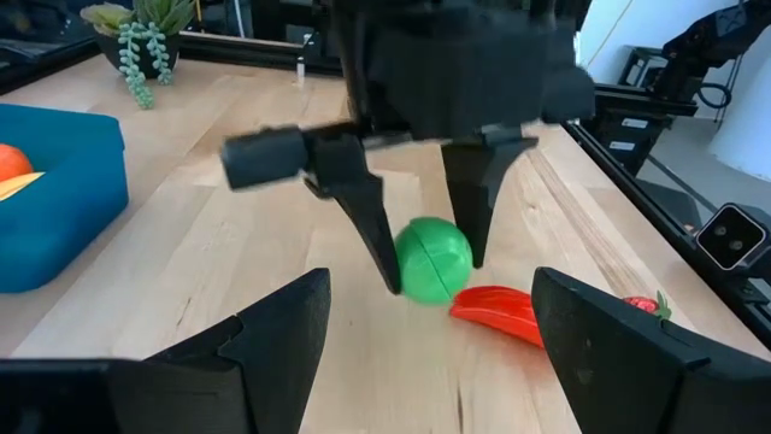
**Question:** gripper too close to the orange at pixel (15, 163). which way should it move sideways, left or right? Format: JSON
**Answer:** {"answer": "right"}

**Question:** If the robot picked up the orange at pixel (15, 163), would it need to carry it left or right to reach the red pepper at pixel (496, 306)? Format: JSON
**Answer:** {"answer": "right"}

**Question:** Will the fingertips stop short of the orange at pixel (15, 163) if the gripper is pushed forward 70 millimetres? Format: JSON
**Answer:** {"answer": true}

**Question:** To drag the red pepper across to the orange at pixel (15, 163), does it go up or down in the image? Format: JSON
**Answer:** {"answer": "up"}

